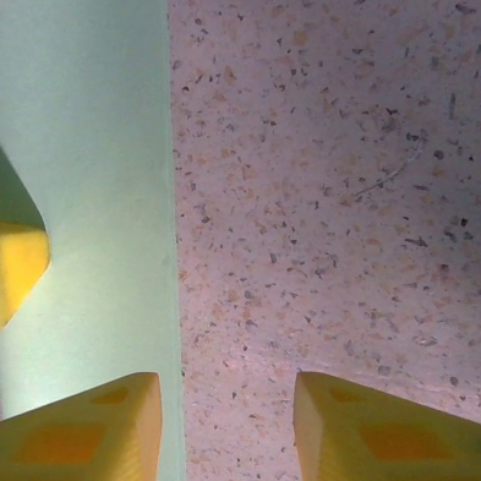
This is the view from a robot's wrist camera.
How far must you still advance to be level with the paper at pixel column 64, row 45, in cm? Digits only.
12.1
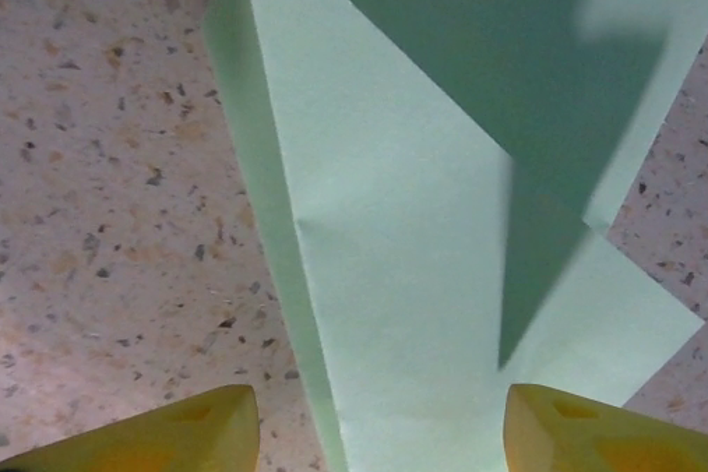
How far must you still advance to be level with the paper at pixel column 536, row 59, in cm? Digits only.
5.4
